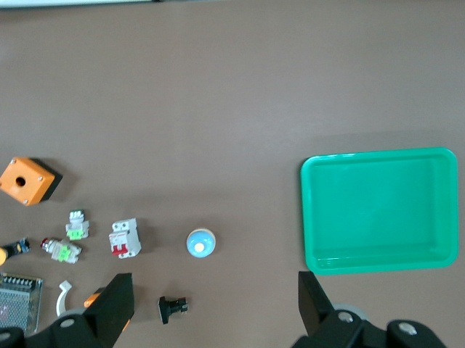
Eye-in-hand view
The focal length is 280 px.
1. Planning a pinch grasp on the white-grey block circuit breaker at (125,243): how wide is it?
about 6.2 cm
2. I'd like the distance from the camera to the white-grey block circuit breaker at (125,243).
about 57.7 cm
